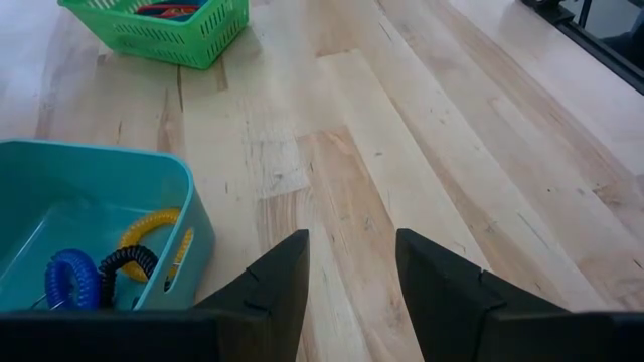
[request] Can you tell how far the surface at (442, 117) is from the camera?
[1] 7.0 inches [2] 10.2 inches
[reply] 2
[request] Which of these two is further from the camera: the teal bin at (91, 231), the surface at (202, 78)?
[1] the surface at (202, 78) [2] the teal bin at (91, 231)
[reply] 1
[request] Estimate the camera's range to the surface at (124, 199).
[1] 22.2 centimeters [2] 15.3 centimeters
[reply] 1
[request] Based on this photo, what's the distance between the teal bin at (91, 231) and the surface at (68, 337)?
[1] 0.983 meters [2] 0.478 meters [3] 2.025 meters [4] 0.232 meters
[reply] 4
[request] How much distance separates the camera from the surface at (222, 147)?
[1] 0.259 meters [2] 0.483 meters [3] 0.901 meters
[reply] 1
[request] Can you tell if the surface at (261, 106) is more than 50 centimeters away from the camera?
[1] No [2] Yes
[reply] 1
